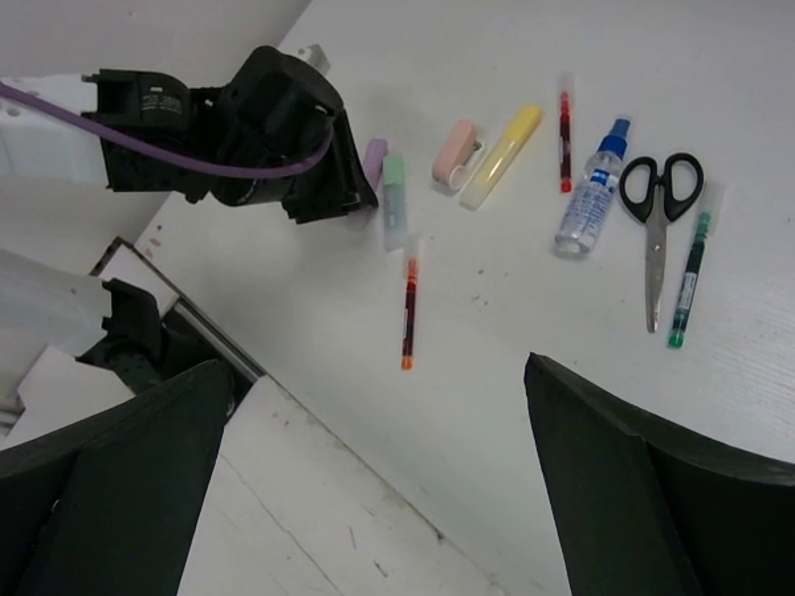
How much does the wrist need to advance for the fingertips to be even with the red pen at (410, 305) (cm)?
About 24.6 cm, forward only.
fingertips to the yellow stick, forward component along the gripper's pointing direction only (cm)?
Estimated 36.0 cm.
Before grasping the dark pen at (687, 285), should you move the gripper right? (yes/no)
yes
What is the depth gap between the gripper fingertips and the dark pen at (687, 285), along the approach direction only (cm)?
Something like 18.2 cm.
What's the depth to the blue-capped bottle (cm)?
Roughly 43.8 cm.
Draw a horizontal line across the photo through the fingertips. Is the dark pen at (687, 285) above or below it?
The dark pen at (687, 285) appears above the fingertips in the photo.
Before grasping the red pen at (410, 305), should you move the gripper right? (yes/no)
yes
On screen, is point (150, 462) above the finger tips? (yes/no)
No.
